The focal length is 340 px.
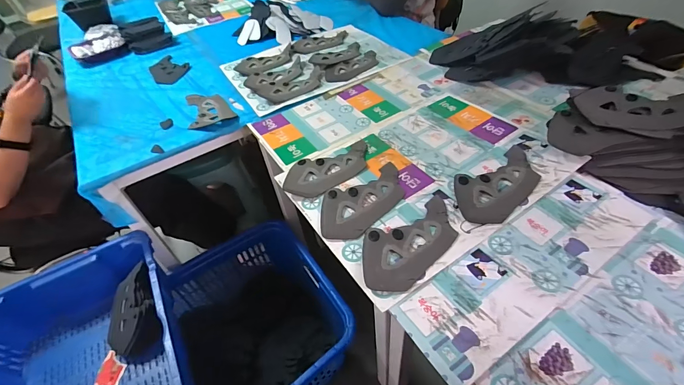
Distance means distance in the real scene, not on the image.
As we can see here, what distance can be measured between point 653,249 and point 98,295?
133.0cm

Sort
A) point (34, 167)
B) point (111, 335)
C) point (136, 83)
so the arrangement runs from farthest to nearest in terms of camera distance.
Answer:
1. point (136, 83)
2. point (34, 167)
3. point (111, 335)

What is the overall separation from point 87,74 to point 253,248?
35.21 inches

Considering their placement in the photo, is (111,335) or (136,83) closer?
(111,335)

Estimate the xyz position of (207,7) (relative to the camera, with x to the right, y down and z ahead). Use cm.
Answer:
(-65.7, -90.4, 165.8)

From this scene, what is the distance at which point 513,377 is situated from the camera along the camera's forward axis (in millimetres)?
444

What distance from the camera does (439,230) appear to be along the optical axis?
61.0 cm

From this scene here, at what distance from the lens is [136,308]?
2.818ft

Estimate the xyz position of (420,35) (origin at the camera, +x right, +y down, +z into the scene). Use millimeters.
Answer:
(284, -571, 1233)

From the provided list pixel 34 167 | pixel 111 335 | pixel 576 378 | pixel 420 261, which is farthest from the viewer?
pixel 34 167

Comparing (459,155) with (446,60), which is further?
(446,60)

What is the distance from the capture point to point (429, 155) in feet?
2.489

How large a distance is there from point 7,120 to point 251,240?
73.4cm

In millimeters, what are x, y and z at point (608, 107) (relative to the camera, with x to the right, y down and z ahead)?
(547, -174, 696)

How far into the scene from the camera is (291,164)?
30.87 inches

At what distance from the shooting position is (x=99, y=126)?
975 millimetres

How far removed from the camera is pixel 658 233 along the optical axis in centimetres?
57.1

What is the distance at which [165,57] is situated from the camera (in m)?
1.287

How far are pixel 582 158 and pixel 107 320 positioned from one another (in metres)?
1.243

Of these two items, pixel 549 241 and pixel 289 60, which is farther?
pixel 289 60

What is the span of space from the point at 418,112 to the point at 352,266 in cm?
49.0

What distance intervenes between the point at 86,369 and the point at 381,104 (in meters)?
1.029

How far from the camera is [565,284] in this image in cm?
52.0
